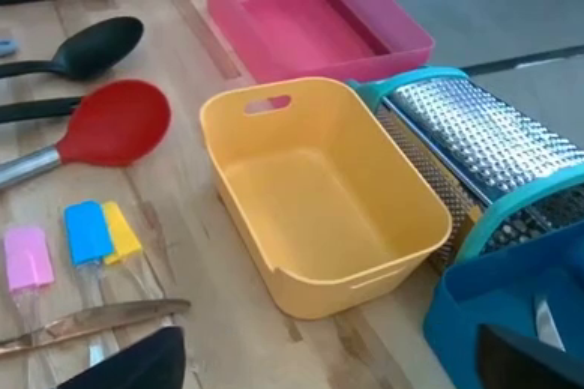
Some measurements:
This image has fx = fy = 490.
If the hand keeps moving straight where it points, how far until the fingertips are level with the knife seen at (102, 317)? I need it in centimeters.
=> About 23 cm
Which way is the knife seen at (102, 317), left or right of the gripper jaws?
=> Left
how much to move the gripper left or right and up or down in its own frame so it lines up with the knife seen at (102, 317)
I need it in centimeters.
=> Left: 16 cm, down: 11 cm
